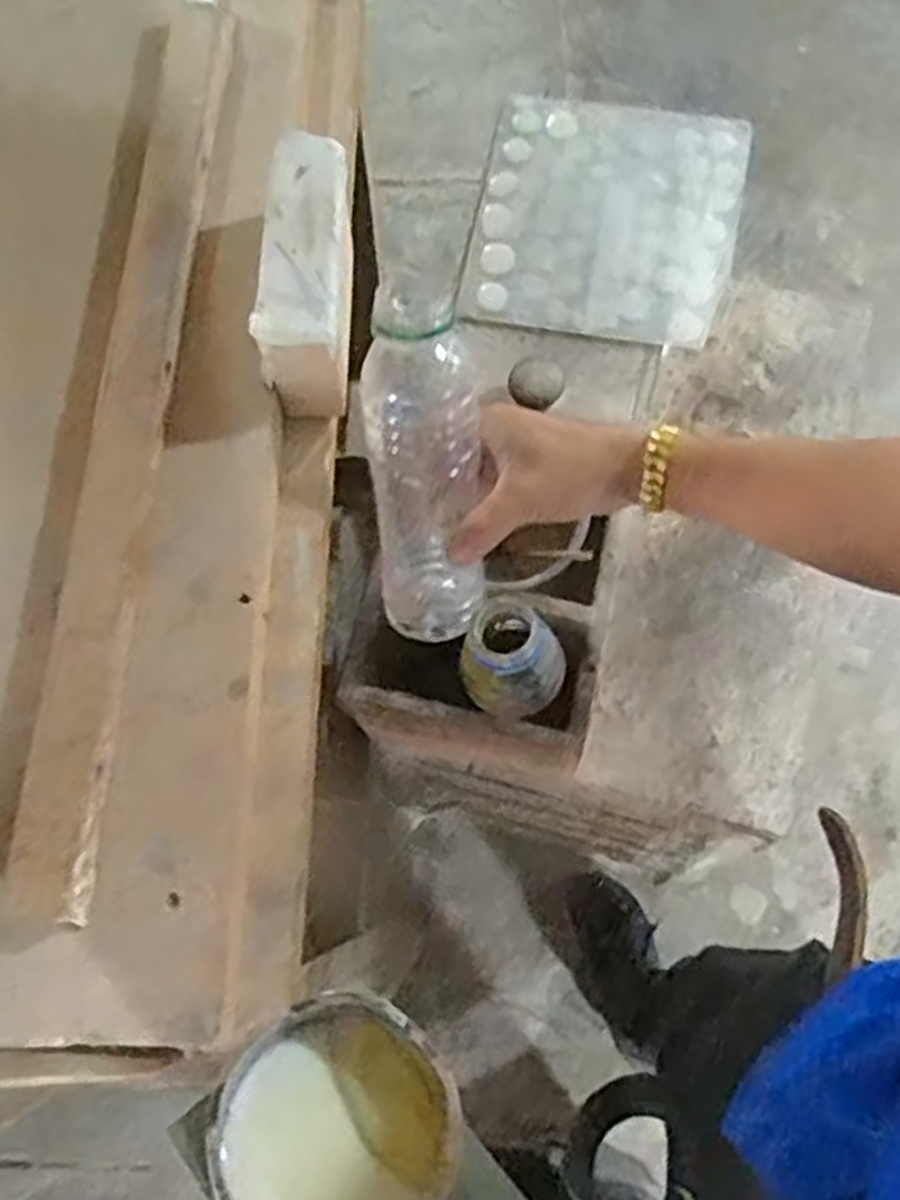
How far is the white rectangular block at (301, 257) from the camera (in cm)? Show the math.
Edge pixels: (309, 133), (294, 419)
Real span ≈ 14.8 cm
Apparent span = sqrt((309 - 294)^2 + (419 - 133)^2) = 286 px
Focal length ≈ 920 px
Distance from the camera = focal length * real span / apparent span = 920 * 14.8 / 286 = 47.6 cm
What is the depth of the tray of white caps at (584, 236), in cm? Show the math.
Edge pixels: (477, 206), (735, 245)
Real span ≈ 19.0 cm
Apparent span = sqrt((735 - 477)^2 + (245 - 206)^2) = 261 px
Distance from the camera = focal length * real span / apparent span = 920 * 19.0 / 261 = 67.0 cm
